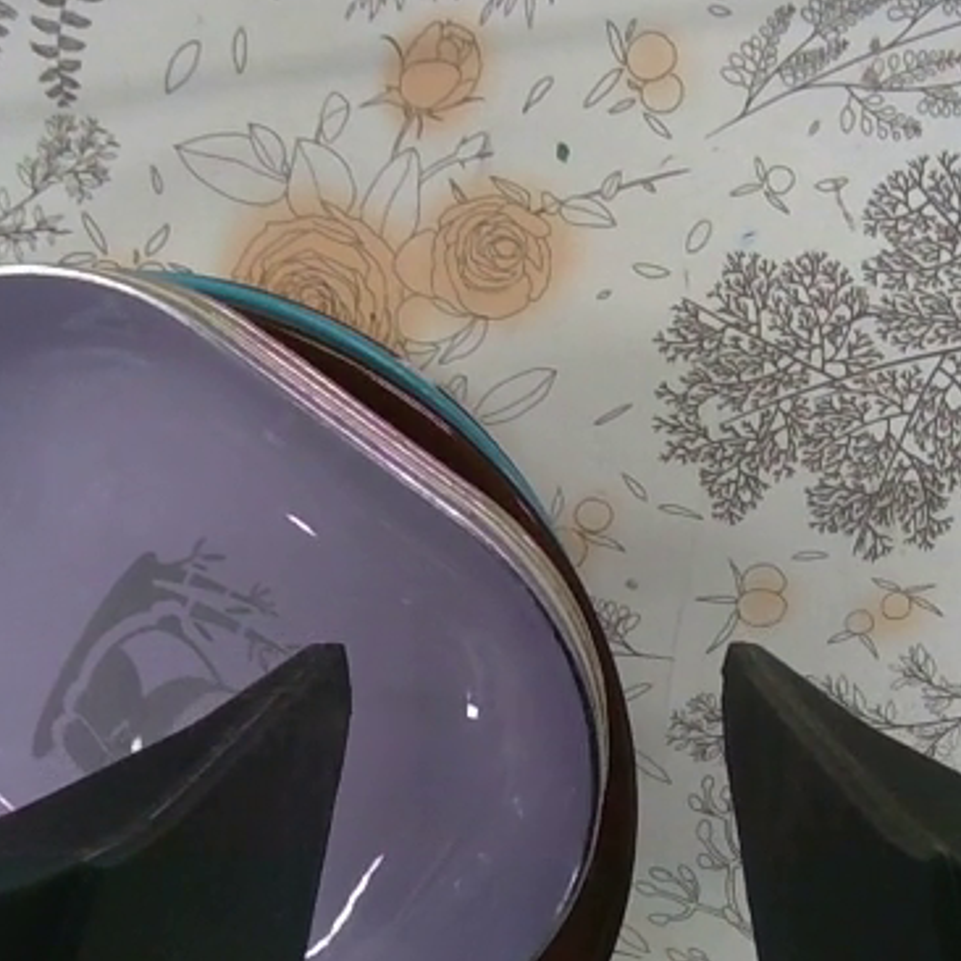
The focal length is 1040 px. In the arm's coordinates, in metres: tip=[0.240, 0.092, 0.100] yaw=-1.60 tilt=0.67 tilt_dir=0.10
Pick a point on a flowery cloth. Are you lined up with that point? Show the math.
Flowery cloth: pixel (899, 256)
Where the gripper would land if lowered straight down: (538, 652)
Error right in the image ≈ 0.067 m
Error up in the image ≈ 0.063 m
Image right, in the arm's axes = (cos(yaw), sin(yaw)) = (cos(-1.60), sin(-1.60)) = (-0.029, -1.000)
Image up, in the arm's axes = (-sin(yaw), cos(yaw)) = (1.000, -0.029)
Move = error right × image right + error up × image up = 0.067 × (-0.029, -1.000) + 0.063 × (1.000, -0.029) = (0.061, -0.069) m
Target = tip + move = (0.240, 0.092) + (0.061, -0.069) = (0.301, 0.023) m
Length of the move = √(0.061² + (-0.069)²) = 0.092 m
Lined up (within 0.02 m)? 0.092 ≥ 0.02, so no
